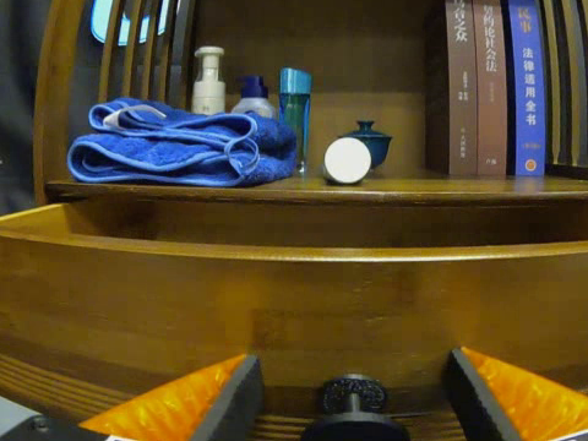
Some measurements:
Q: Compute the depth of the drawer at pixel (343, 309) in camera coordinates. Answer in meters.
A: I'd say 0.140 meters.
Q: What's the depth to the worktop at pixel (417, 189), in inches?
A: I'd say 11.0 inches.
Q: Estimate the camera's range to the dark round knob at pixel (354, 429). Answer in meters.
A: Close to 0.109 meters.
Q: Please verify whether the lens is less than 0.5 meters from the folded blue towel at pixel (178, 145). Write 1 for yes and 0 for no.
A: 1
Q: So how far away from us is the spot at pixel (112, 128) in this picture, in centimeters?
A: The camera is 31.3 centimeters from the spot at pixel (112, 128).
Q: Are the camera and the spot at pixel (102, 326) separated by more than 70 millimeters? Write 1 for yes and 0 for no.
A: 1
